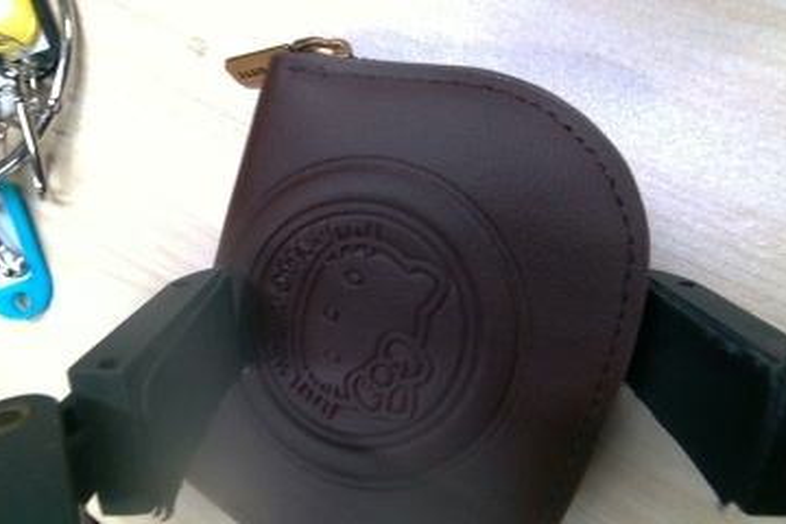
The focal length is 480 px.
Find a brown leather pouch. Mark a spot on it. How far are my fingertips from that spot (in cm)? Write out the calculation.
Where the fingertips would meet: pixel (421, 289), depth ≈ 11.2 cm
Brown leather pouch: pixel (435, 197), depth ≈ 8.7 cm
Ahead = object depth - fingertip depth = 8.7 - 11.2 = -2.5 cm
Right of the fingertips ≈ 0.1 cm
Down from the fingertips ≈ -1.8 cm
Straight-line distance = sqrt(ahead^2 + right^2 + down^2) = sqrt((-2.5)^2 + 0.1^2 + (-1.8)^2) = 3.1 cm
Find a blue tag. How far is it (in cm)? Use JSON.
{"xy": [31, 269], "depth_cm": 15.0}
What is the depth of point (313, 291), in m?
0.096
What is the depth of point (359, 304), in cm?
9.3
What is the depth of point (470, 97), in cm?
8.5
